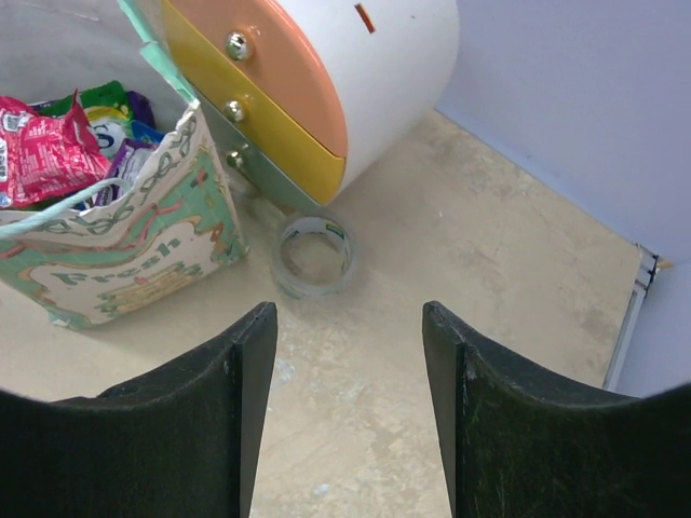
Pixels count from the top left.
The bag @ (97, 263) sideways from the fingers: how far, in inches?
Approximately 6.3 inches left.
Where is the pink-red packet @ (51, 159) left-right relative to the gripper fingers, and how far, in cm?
Looks like 21.6 centimetres left.
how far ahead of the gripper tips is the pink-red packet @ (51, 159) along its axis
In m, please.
0.167 metres more.
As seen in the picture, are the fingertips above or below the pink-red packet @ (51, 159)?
The fingertips appear below the pink-red packet @ (51, 159) in the picture.
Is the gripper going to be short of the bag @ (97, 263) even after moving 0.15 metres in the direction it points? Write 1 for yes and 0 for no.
0
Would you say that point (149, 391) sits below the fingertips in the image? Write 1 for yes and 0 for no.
1.
